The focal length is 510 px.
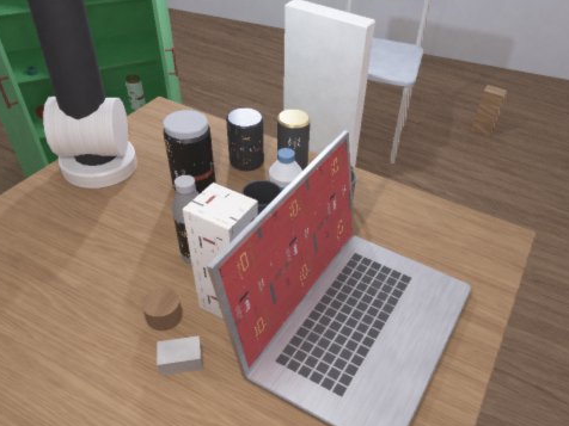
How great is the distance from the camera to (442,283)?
846 mm

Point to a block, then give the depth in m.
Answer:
[179, 356], 0.718 m

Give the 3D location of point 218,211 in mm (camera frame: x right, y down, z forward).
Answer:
(-85, 0, 677)

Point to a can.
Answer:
(294, 135)

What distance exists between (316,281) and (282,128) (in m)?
0.337

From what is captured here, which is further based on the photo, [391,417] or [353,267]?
[353,267]

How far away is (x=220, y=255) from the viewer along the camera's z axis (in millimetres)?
602

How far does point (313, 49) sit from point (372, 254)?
1443 mm

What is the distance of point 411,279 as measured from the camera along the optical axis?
2.795 feet

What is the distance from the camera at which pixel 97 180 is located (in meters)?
1.024

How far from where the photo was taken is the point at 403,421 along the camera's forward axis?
65.9cm

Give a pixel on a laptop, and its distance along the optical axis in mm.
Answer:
(334, 309), 801 mm

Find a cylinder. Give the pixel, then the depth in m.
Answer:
(161, 309), 0.770 m

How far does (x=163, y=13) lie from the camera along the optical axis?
2001 millimetres

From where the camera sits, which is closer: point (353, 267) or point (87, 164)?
point (353, 267)

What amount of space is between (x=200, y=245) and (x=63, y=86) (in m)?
0.439

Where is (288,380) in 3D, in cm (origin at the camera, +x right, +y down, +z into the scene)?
(0.7, 23.9, 70.8)

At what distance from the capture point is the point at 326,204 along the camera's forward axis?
80.4 cm

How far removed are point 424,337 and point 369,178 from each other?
1.376 ft

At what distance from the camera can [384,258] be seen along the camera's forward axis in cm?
89.0
